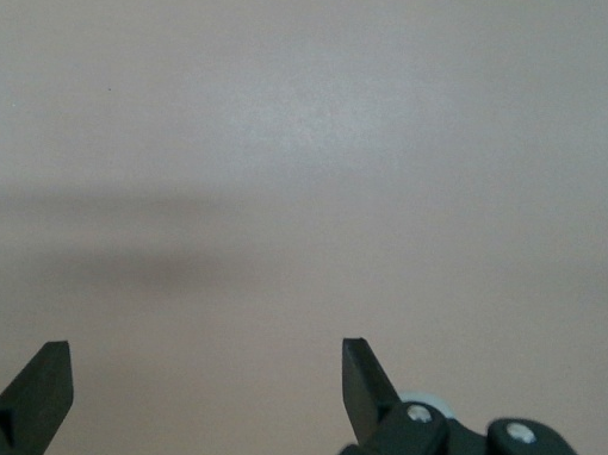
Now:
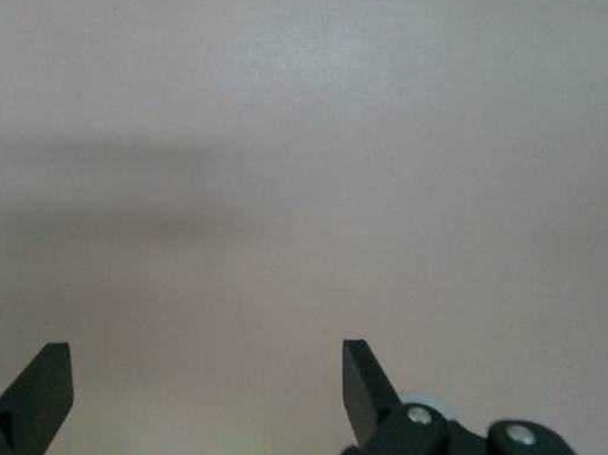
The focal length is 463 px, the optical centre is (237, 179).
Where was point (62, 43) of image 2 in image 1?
[53, 125]
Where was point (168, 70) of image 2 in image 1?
[166, 152]
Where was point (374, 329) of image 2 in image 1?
hidden
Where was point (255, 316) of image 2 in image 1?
[263, 422]
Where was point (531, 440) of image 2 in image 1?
on the gripper
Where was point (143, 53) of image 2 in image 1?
[139, 134]
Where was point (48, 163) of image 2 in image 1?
[33, 253]
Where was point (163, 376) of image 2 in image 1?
out of view
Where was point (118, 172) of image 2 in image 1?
[110, 261]
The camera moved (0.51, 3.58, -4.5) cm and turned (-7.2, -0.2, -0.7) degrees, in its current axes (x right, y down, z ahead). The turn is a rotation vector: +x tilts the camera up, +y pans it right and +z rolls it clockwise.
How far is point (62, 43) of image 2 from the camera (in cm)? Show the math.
Match in image 1: (53, 125)
Lens distortion: small
With the camera's turn undone = (53, 125) rotated by (7.2, 0.2, 0.7) degrees = (52, 63)
Shift in y = 63 - 43 = 20 px
Pixels from centre = 63 - 179 = -116 px
Depth = (focal length × move down - pixels from centre × move ahead) / shift = (463 × 3.58 - (-116) × (-4.5)) / 20 = (1657.54 - 522) / 20 = 1135.54 / 20 = 56.8 cm
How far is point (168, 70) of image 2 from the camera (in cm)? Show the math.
Match in image 1: (166, 152)
Lens distortion: small
With the camera's turn undone = (166, 152) rotated by (7.2, 0.2, 0.7) degrees = (167, 92)
Shift in y = 92 - 70 = 22 px
Pixels from centre = 92 - 179 = -87 px
Depth = (focal length × move down - pixels from centre × move ahead) / shift = (463 × 3.58 - (-87) × (-4.5)) / 22 = (1657.54 - 391.5) / 22 = 1266.04 / 22 = 57.5 cm
